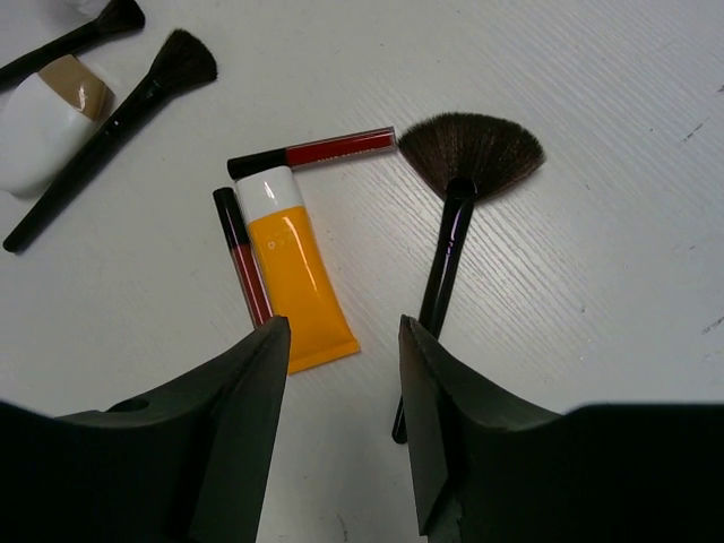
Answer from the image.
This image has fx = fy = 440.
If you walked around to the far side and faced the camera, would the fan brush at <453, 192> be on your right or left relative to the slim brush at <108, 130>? left
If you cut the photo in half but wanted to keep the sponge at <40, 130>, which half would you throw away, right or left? right
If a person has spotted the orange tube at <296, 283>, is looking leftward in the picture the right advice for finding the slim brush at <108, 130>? yes
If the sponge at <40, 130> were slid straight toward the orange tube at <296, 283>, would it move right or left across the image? right
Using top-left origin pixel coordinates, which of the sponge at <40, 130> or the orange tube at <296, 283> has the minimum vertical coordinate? the sponge
